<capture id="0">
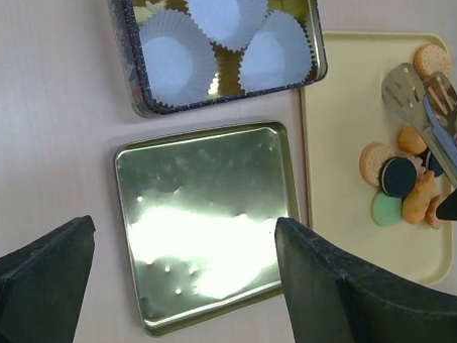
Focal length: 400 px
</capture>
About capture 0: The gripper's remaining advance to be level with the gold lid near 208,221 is 12.5 centimeters.
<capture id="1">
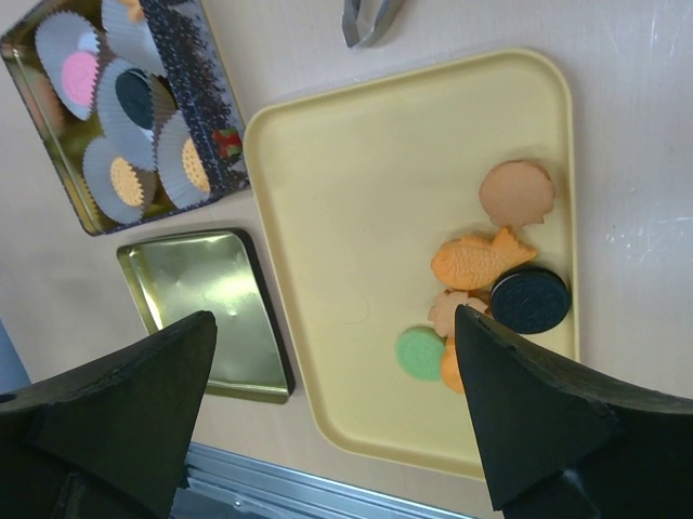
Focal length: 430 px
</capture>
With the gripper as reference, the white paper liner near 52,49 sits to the left.
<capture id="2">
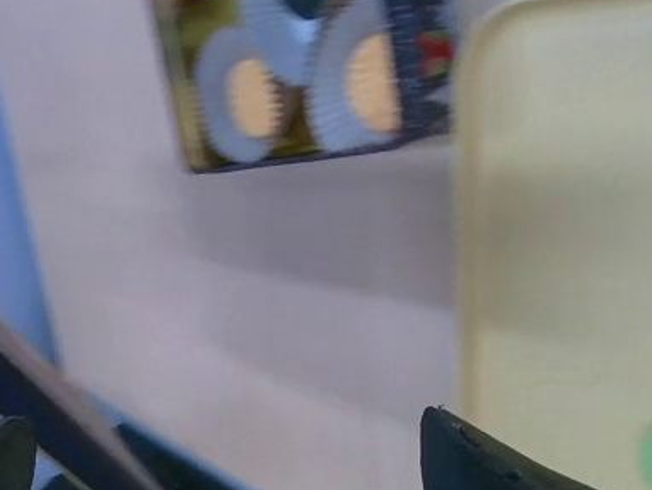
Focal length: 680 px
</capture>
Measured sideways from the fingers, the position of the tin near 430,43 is 8.7 centimeters to the right.
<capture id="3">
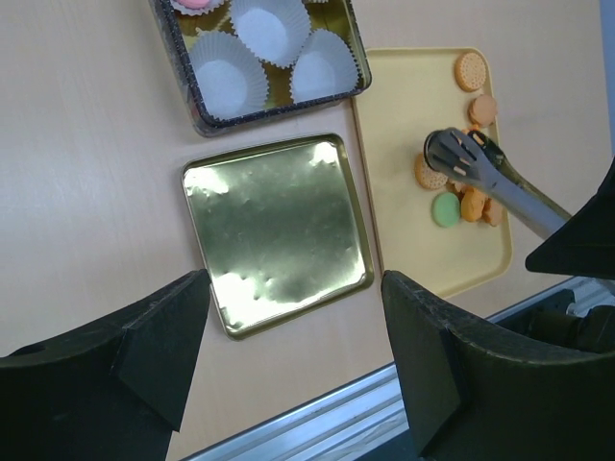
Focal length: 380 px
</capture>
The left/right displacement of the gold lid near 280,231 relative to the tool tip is 2.4 centimeters to the left.
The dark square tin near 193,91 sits 21.5 centimeters from the gripper's fingertips.
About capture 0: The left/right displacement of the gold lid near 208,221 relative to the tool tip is 1.5 centimeters to the right.
